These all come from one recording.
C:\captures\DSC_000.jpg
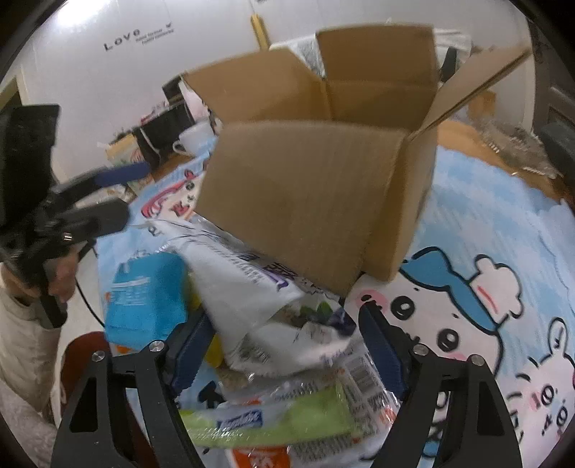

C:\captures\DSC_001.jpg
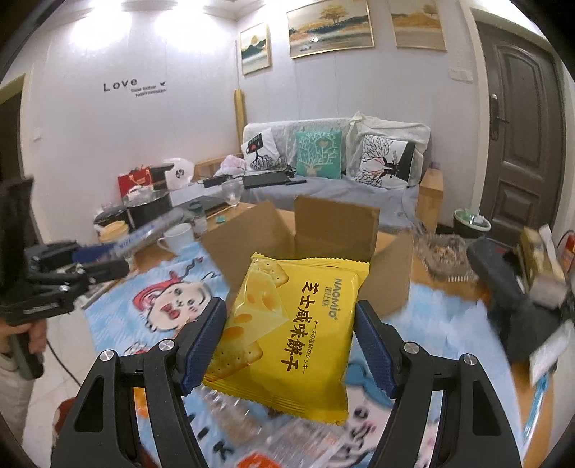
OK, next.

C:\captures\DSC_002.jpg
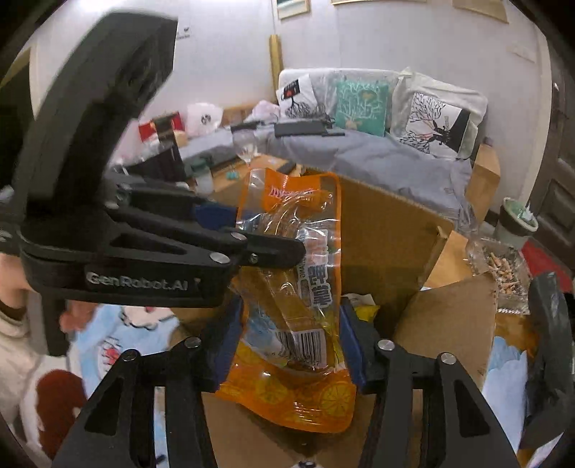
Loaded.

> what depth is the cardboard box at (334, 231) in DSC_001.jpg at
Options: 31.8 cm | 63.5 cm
31.8 cm
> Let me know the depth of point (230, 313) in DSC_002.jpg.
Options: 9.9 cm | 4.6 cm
9.9 cm
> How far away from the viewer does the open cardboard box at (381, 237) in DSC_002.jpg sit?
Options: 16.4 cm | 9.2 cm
16.4 cm
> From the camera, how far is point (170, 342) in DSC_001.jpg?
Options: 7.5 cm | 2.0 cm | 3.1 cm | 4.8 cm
7.5 cm
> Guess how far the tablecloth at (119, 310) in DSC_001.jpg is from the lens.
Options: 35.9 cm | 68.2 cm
35.9 cm
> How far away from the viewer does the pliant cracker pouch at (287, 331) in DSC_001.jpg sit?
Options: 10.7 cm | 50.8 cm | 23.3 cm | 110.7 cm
10.7 cm
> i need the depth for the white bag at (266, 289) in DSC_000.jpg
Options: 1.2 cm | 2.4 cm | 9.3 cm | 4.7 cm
9.3 cm
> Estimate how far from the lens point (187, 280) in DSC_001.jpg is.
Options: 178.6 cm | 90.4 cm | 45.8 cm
45.8 cm
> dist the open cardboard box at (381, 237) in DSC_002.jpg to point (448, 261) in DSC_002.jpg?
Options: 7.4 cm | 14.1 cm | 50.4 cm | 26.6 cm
26.6 cm
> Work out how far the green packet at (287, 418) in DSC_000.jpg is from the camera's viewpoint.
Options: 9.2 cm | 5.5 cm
9.2 cm
